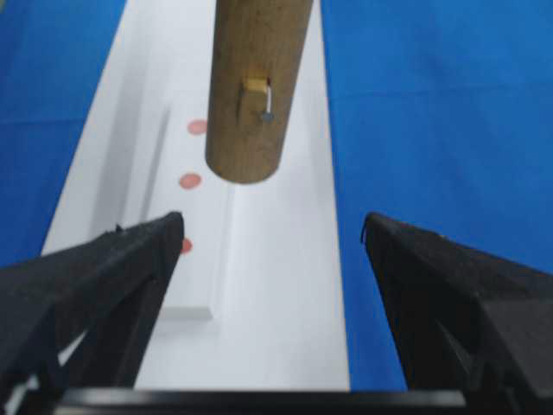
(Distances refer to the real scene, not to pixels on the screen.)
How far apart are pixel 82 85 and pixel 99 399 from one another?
52.9 cm

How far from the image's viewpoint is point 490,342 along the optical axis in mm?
88

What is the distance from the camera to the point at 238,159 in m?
0.208

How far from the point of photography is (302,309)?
1.203 feet

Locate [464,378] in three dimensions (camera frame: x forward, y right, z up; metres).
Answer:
(0.121, 0.043, -0.038)

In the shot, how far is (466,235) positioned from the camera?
397 mm

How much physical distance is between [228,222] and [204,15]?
305 millimetres

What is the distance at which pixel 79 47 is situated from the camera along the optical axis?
1.986ft

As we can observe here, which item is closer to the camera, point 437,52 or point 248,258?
point 248,258

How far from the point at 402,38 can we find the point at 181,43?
230 millimetres

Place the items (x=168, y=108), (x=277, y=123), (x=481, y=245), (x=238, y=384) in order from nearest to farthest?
1. (x=277, y=123)
2. (x=238, y=384)
3. (x=481, y=245)
4. (x=168, y=108)

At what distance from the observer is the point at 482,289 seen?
0.097 metres

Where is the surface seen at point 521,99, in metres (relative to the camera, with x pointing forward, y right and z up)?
(0.483, 0.224, 0.092)

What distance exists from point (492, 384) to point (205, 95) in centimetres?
43.1

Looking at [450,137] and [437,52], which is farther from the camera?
[437,52]

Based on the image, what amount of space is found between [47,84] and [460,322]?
55.9cm

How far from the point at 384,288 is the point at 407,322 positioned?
0.049 ft

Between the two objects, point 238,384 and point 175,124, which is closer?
point 238,384

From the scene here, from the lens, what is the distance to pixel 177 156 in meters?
0.443

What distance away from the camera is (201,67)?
1.821 feet

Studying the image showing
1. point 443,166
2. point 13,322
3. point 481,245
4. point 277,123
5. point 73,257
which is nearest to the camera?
point 13,322

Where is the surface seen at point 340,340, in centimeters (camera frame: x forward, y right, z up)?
(35.0, 4.6, -8.6)

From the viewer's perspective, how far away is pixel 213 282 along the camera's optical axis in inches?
14.35
